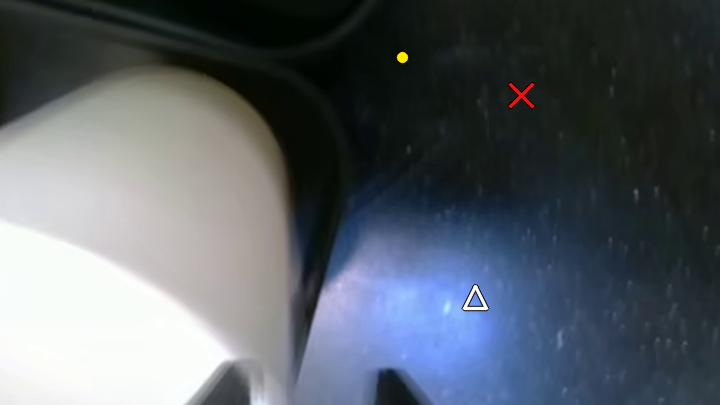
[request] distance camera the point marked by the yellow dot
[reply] ~148 millimetres
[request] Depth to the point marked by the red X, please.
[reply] ~148 millimetres
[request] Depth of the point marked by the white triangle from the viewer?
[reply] ~163 millimetres
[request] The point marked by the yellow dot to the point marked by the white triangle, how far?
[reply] ~68 millimetres
